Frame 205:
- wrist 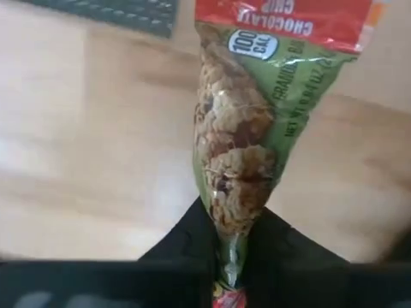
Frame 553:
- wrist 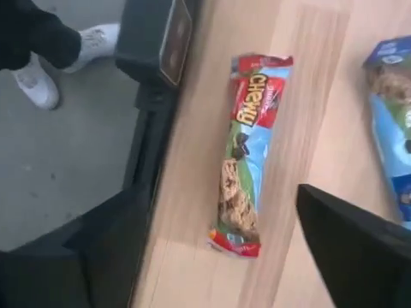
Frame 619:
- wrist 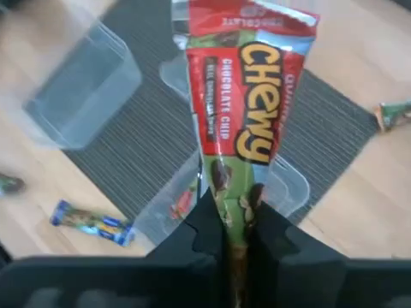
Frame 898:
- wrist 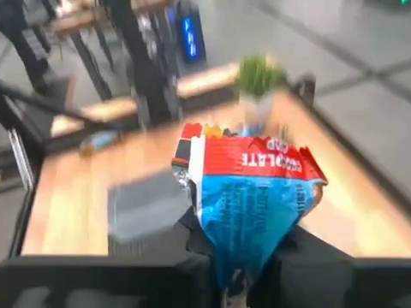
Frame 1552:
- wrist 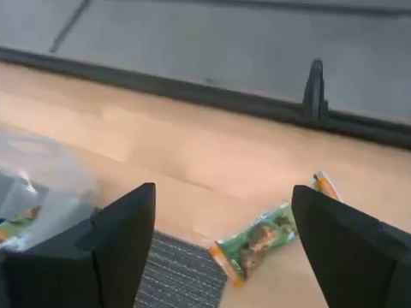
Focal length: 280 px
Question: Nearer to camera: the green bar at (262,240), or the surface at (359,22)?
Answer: green bar at (262,240)

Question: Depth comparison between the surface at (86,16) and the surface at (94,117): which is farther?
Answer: surface at (86,16)

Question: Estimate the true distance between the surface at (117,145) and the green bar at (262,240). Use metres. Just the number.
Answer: 0.208

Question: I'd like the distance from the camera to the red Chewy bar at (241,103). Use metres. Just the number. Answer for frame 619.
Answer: 0.074

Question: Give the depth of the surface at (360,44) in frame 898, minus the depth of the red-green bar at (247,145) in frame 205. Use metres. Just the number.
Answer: 2.550

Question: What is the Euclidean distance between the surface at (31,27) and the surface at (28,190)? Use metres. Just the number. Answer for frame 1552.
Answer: 1.972

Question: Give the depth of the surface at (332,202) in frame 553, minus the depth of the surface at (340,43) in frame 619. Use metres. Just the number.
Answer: -0.340

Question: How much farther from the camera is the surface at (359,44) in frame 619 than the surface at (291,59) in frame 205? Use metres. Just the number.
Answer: 0.353

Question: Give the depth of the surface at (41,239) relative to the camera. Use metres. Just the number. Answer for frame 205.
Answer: 0.215

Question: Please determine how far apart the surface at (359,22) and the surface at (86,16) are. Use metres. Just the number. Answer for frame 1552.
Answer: 1.581

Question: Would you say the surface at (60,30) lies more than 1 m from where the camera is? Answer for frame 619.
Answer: Nope.

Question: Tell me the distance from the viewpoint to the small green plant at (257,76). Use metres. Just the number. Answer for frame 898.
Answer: 0.650

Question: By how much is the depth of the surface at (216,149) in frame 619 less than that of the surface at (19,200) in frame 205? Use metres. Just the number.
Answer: 0.118

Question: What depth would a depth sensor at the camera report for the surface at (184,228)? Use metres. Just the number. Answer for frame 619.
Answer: 0.069

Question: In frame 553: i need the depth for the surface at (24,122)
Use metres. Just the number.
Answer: 0.817

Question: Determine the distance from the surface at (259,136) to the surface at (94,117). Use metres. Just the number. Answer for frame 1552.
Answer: 0.223

